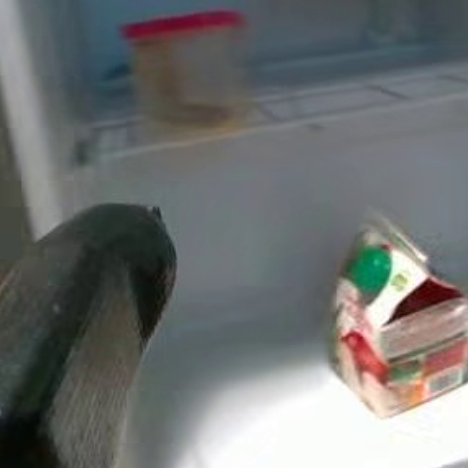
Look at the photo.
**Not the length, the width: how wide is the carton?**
4.3 in

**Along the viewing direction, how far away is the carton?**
16.3 in

